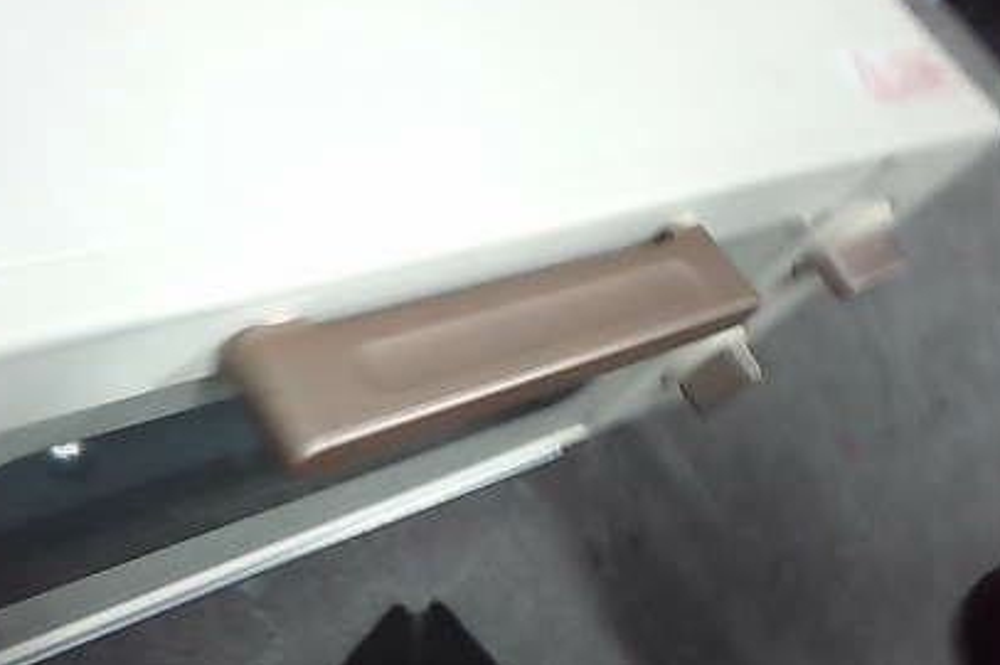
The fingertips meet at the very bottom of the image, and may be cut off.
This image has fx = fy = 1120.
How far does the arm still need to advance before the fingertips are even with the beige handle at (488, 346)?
0.107m
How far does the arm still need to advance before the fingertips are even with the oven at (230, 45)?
0.124m
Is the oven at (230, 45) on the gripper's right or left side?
left
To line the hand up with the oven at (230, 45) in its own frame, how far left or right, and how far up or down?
0.039m left; 0.053m up
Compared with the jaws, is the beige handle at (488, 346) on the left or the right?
right
